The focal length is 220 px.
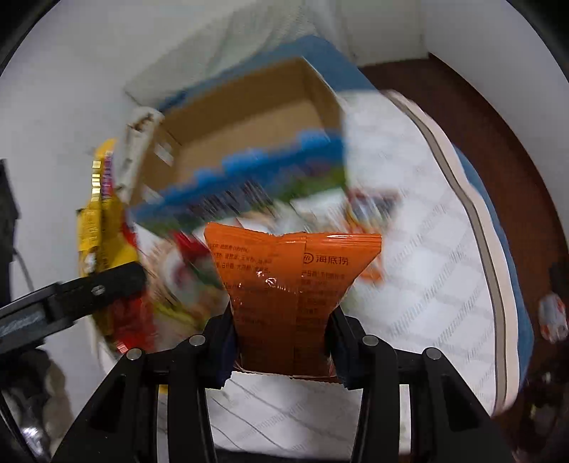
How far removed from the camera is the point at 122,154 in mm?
1101

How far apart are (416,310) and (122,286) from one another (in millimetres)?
283

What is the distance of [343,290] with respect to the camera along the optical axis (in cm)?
8.4

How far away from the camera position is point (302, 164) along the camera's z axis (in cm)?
25.6

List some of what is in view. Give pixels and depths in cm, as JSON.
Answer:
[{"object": "white quilted cover", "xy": [426, 249], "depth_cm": 22.9}]

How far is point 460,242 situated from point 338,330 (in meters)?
0.246

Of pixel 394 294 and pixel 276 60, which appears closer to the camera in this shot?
pixel 394 294

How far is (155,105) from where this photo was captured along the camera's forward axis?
1.197 m

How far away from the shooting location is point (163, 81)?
3.871 feet

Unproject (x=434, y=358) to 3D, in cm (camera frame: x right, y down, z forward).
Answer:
(5.5, 4.2, 5.7)

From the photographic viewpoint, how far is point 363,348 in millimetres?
68

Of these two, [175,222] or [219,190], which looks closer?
[219,190]

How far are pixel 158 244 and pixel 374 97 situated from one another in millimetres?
526

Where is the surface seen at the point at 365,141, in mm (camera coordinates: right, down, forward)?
(131, -158, 306)

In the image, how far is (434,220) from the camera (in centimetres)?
23.4

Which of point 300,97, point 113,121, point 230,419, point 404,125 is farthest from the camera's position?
point 113,121

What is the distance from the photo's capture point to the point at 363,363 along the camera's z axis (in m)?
0.065

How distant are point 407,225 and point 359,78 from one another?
0.939m
